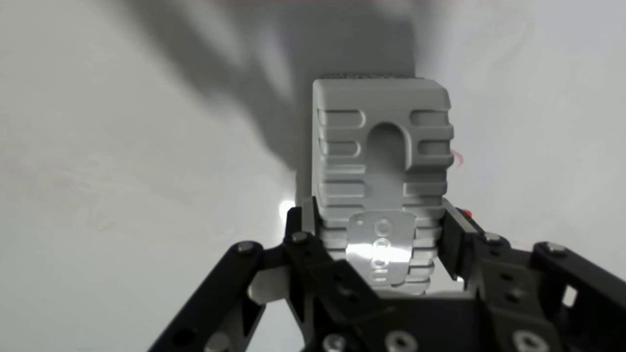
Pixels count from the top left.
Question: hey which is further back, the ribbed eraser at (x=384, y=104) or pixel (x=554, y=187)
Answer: Pixel (x=554, y=187)

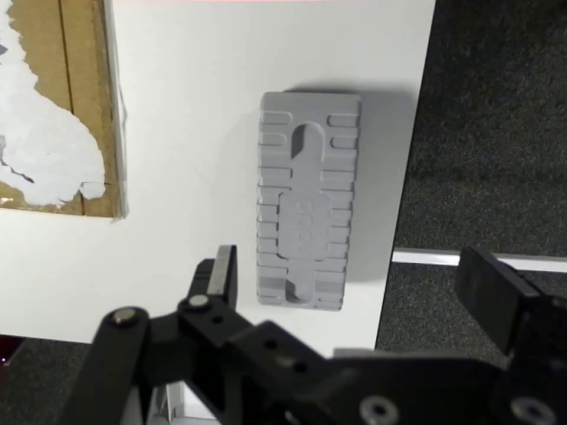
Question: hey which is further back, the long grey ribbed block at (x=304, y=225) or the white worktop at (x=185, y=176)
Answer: The white worktop

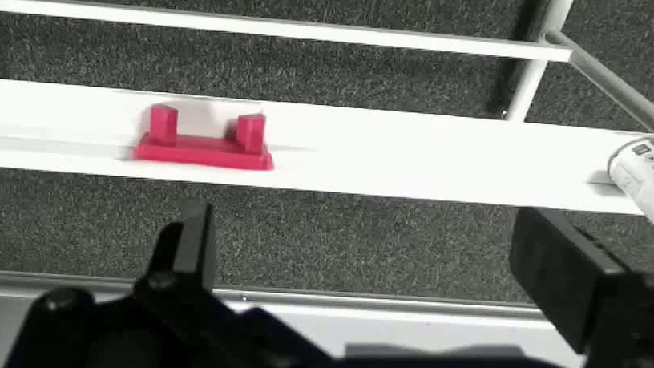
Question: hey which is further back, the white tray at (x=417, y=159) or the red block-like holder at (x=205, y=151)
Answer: The white tray

